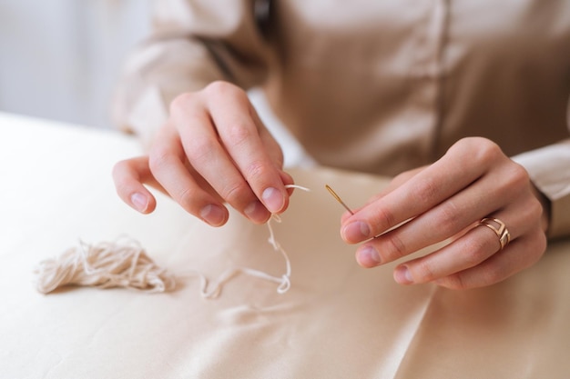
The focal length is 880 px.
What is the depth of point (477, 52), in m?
0.632
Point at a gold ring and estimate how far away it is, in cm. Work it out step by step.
Pixel: (497, 230)
Edges: (485, 217), (508, 244)
Span in pixels = √((508 − 485)² + (244 − 217)²) = 35 px
Real span ≈ 1.8 cm
Depth = focal length × real span / span in pixels = 880 × 1.8 / 35 = 45.3 cm
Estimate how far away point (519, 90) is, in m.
0.649
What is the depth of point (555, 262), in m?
0.521
